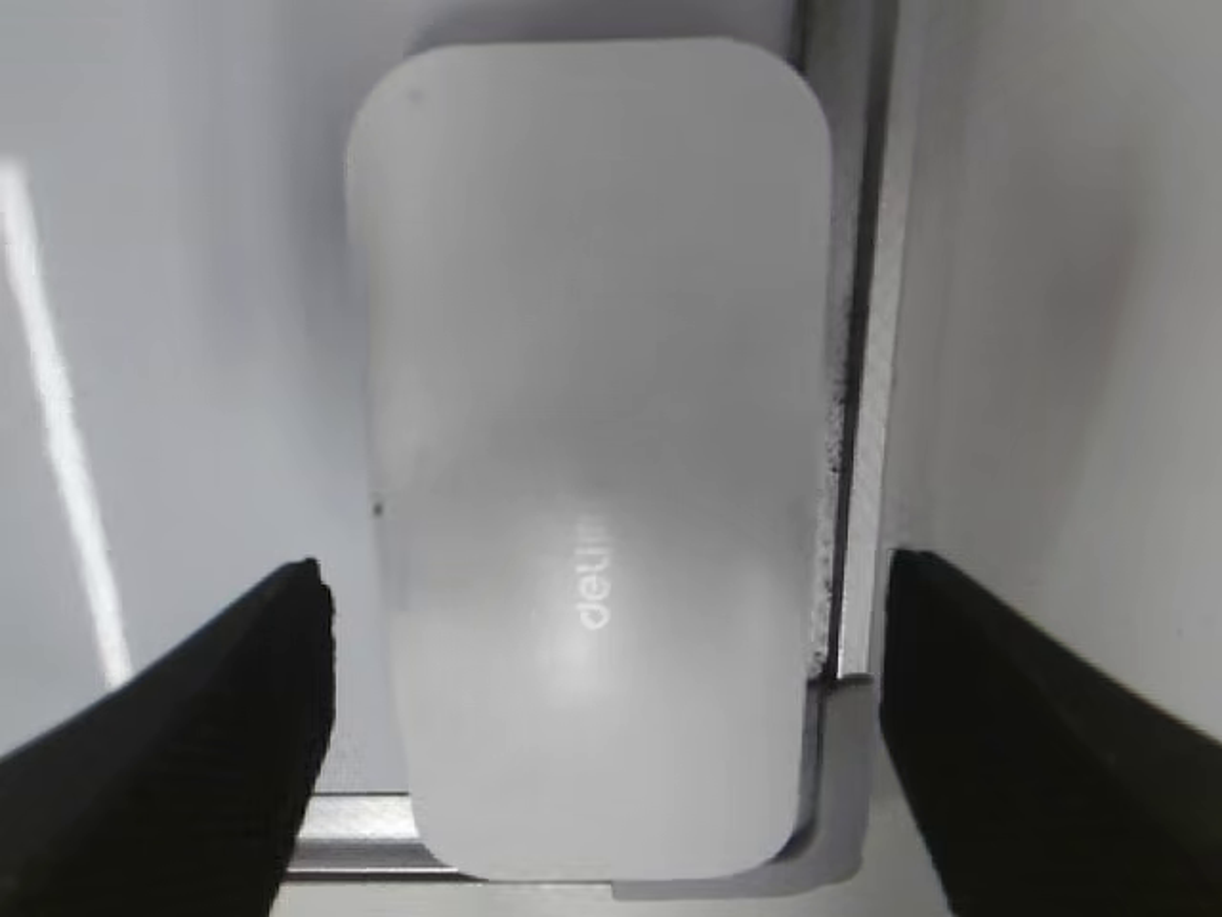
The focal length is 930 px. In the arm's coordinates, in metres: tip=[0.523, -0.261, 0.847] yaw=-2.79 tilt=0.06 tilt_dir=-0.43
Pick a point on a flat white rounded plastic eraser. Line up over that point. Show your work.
Flat white rounded plastic eraser: at (592, 461)
Spot straight below the gripper: (608, 553)
Offset right in the image ≈ -0.002 m
Offset up in the image ≈ 0.014 m
Image right, in the arm's axes = (cos(yaw), sin(yaw)) = (cos(-2.79), sin(-2.79)) = (-0.939, -0.344)
Image up, in the arm's axes = (-sin(yaw), cos(yaw)) = (0.344, -0.939)
Move = offset right × image right + offset up × image up = -0.002 × (-0.939, -0.344) + 0.014 × (0.344, -0.939) = (0.007, -0.012) m
Target = tip + move = (0.523, -0.261) + (0.007, -0.012) = (0.530, -0.273) m
Distance to move = √(0.007² + (-0.012)²) = 0.014 m
Lined up before moving (within 0.02 m)? 0.014 < 0.02, so yes
